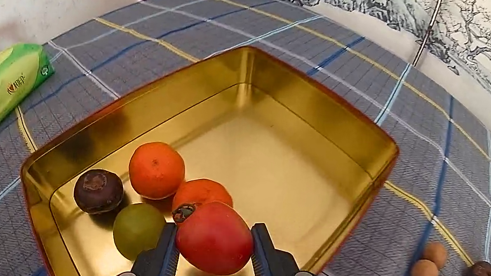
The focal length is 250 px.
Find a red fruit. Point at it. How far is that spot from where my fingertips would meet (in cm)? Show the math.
Where the fingertips would meet: at (215, 235), depth: about 12.9 cm
Red fruit: at (214, 238), depth: about 10.0 cm
Ahead = object depth - fingertip depth = 10.0 - 12.9 = -2.9 cm
Right of the fingertips: about -0.1 cm
Down from the fingertips: about -0.7 cm
Total distance = sqrt(ahead^2 + right^2 + down^2) = sqrt((-2.9)^2 + (-0.1)^2 + (-0.7)^2) = 3.0 cm
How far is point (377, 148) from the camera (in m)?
0.174
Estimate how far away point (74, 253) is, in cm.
16.1
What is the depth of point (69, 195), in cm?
18.8
